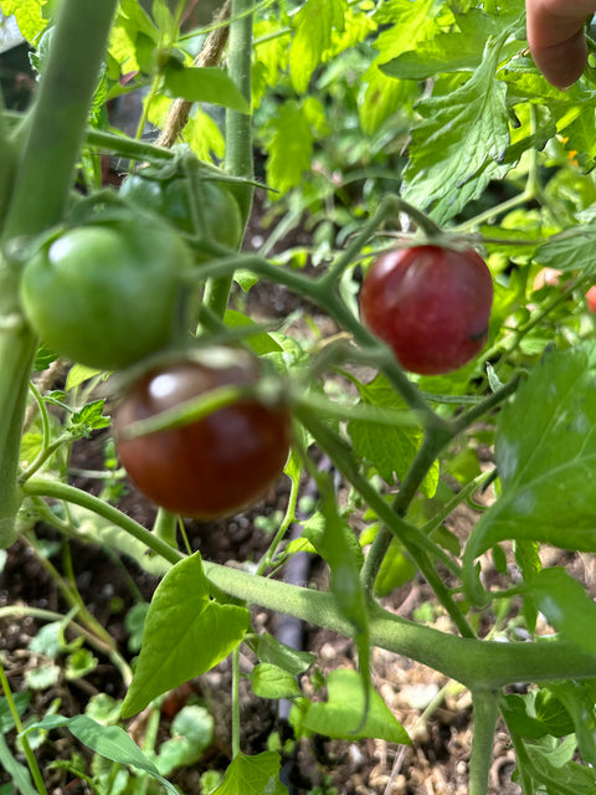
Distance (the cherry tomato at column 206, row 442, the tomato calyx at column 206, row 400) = 1.6 cm
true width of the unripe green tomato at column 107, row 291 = 2.8 cm
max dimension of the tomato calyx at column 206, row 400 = 2.6 cm
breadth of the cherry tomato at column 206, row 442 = 2.9 cm
